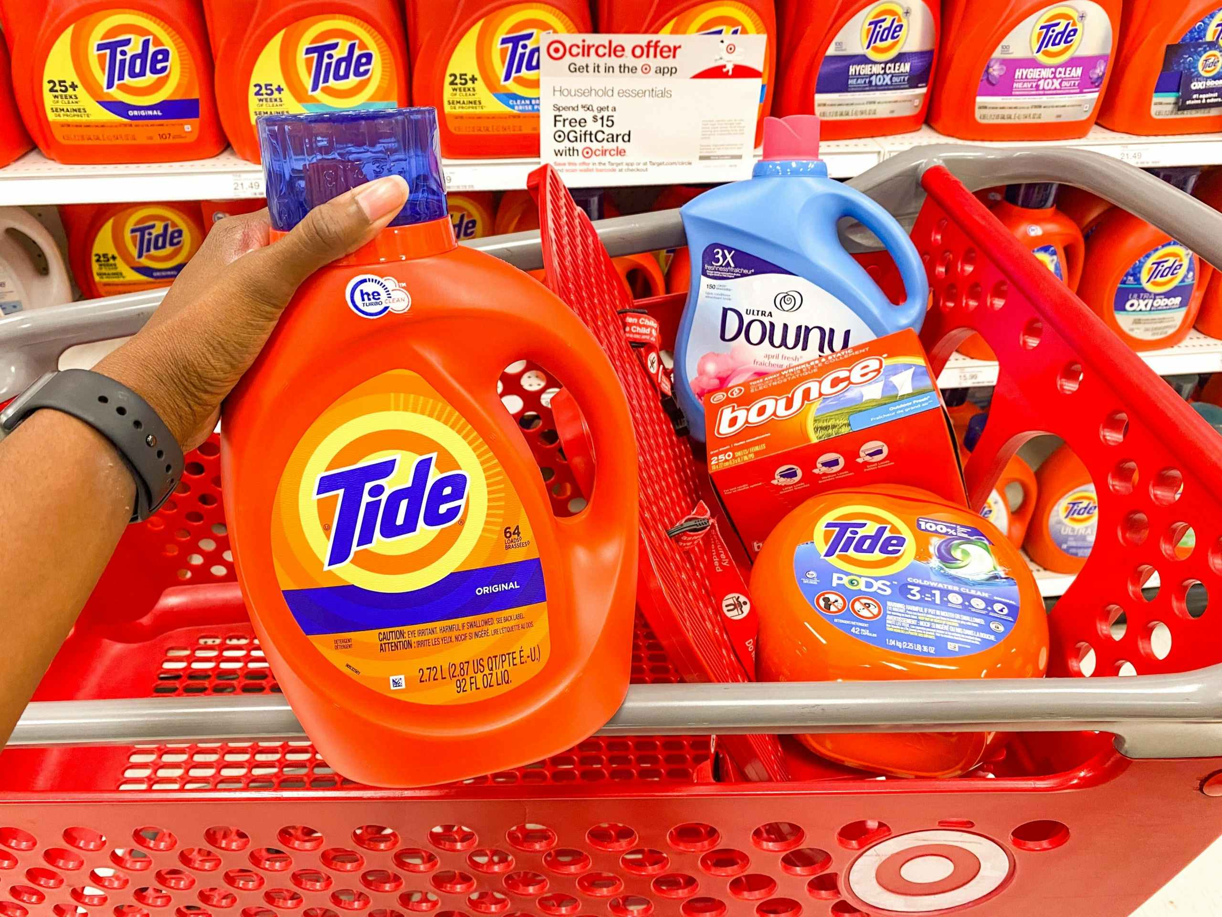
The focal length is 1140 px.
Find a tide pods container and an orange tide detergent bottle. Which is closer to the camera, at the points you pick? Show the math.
Tide pods container: pixel (895, 613), depth ≈ 60.0 cm
Orange tide detergent bottle: pixel (422, 489), depth ≈ 49.8 cm
Depths: 49.8 < 60.0
Closer: orange tide detergent bottle
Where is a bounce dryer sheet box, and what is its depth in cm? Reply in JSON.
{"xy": [828, 433], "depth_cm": 71.5}
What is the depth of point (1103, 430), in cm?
64.5
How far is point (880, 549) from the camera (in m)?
0.637
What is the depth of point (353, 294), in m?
0.476
